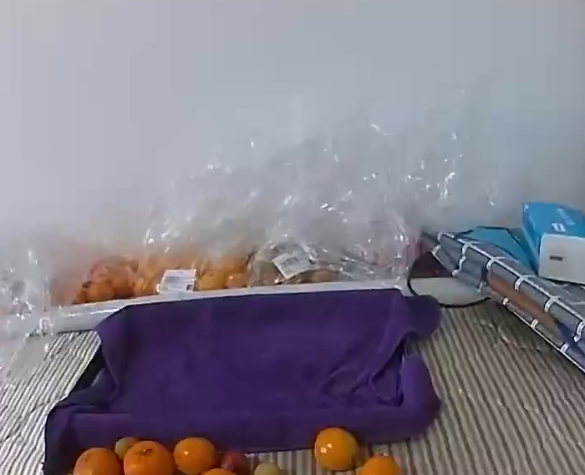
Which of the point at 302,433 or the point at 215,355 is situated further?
the point at 215,355

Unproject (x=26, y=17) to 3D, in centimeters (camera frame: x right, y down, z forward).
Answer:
(-40.4, -35.2, 65.5)

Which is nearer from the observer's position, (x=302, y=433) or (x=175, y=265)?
(x=302, y=433)

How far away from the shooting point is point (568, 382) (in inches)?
16.78

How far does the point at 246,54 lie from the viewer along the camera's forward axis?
2.229ft

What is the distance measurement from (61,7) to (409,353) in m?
0.67

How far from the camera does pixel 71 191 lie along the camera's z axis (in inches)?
29.34

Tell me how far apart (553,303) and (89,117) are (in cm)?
65.4

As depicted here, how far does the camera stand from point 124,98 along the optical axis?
0.70 m

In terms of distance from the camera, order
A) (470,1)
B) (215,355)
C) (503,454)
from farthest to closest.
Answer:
(470,1)
(215,355)
(503,454)

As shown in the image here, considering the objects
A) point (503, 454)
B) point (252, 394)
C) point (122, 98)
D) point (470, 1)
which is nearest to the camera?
point (503, 454)

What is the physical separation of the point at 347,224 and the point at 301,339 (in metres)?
0.17

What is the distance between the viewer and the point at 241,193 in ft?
2.32

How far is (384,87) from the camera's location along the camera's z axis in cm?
69.0

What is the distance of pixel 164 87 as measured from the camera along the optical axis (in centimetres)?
69.5

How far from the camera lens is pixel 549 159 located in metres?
0.71

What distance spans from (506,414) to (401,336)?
0.13 meters

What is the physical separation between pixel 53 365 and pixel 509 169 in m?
0.68

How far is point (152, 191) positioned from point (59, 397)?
1.100 ft

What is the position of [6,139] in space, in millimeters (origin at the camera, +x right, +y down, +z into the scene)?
(-451, -176, 718)

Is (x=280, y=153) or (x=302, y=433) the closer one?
(x=302, y=433)

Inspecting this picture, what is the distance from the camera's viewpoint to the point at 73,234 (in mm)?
767

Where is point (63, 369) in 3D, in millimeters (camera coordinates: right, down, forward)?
(-280, 143, 563)
